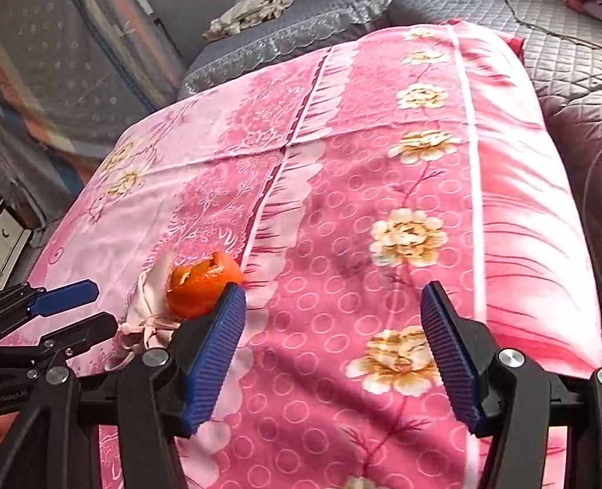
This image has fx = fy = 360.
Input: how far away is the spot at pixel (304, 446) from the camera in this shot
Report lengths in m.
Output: 0.165 meters
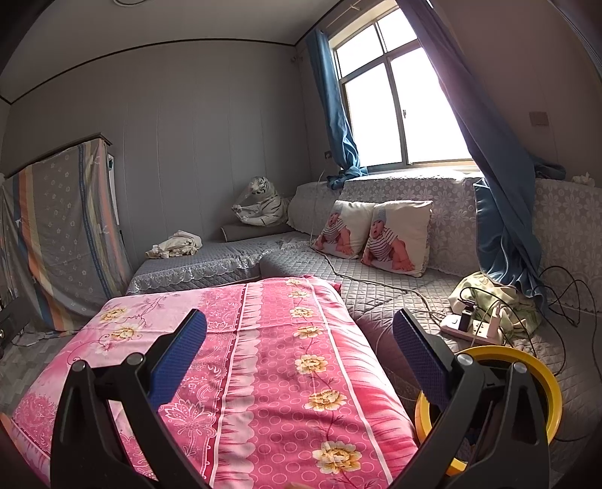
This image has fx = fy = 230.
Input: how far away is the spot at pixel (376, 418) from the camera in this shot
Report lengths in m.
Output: 0.214 meters
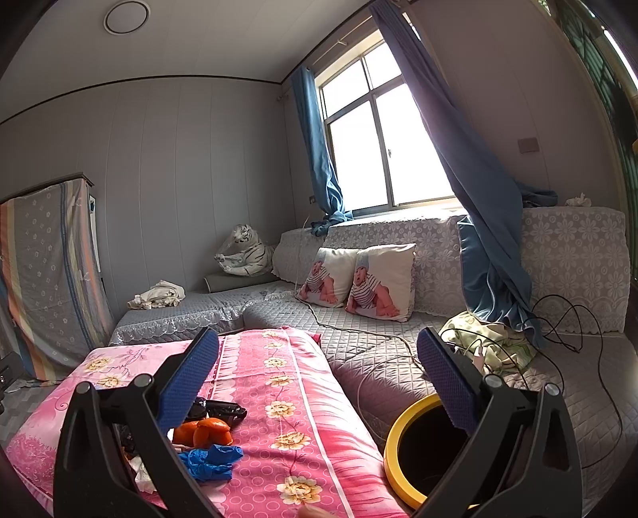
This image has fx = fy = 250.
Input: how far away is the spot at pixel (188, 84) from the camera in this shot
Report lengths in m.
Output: 2.075 meters
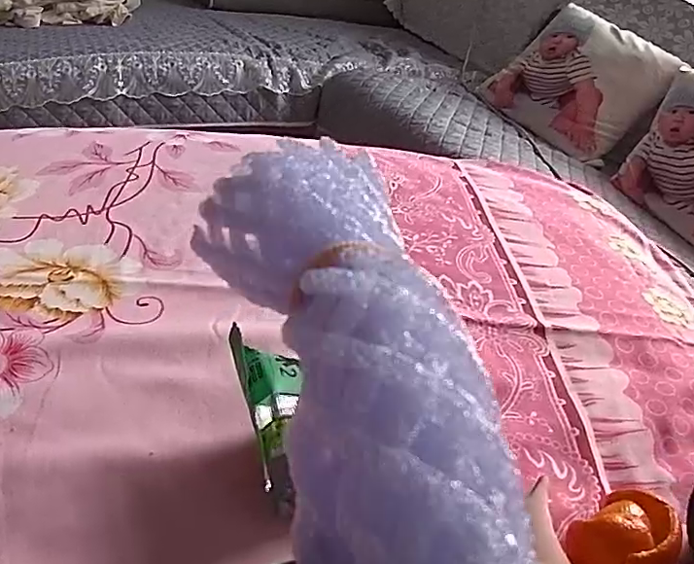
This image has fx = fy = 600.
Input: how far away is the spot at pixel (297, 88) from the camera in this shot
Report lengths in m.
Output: 1.375 meters
